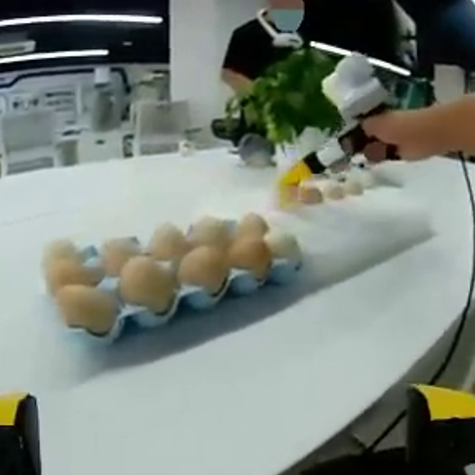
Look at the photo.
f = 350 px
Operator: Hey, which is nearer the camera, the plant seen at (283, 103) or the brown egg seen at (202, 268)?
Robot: The brown egg.
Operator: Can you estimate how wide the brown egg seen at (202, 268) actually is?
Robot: 3.8 cm.
